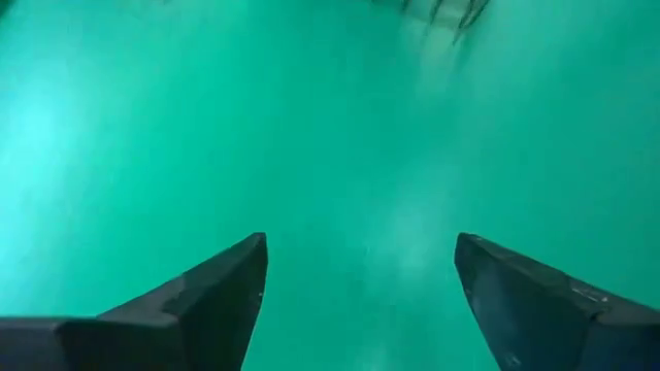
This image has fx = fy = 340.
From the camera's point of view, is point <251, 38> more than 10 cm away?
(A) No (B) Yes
B

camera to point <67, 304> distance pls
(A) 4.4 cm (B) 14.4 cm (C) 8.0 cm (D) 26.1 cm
D

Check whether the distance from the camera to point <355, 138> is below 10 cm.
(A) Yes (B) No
B

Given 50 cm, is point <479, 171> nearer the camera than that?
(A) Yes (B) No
A

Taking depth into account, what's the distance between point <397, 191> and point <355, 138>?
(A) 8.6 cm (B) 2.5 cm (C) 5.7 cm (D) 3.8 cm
C

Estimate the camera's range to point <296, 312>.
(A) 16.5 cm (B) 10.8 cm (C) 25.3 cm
C

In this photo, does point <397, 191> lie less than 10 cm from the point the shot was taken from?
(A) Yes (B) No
B

